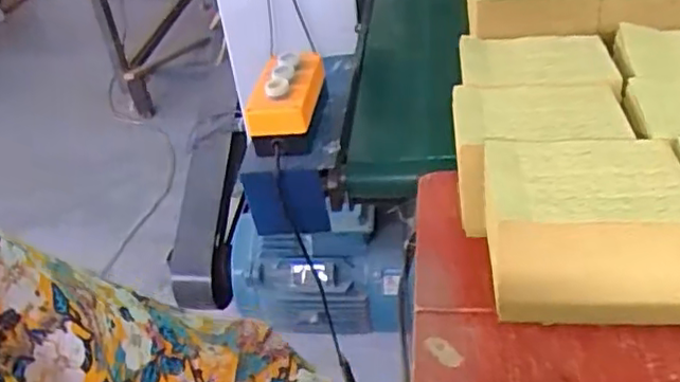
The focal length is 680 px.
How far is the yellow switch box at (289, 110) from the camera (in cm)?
84.8
